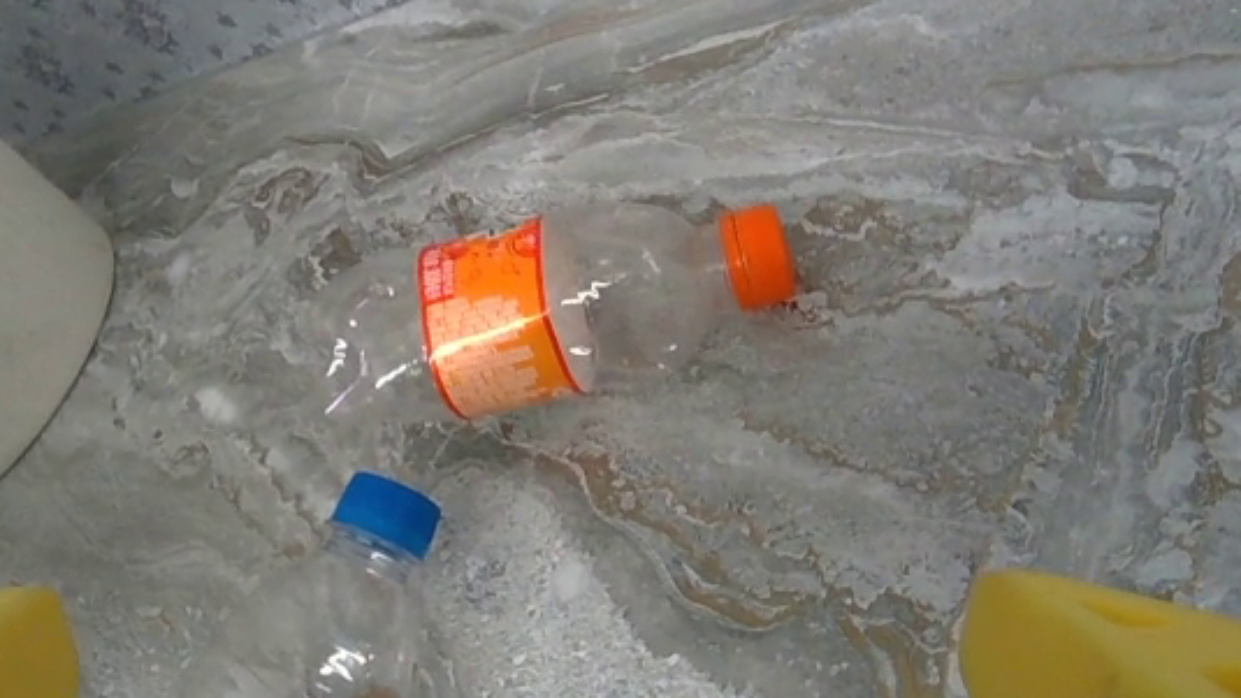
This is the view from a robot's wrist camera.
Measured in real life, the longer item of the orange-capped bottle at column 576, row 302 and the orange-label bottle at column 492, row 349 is the orange-capped bottle.
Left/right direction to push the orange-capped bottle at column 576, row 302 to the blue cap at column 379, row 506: left.
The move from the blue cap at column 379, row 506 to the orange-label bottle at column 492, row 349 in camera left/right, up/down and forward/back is 33 mm to the right, 45 mm up and 11 mm forward.
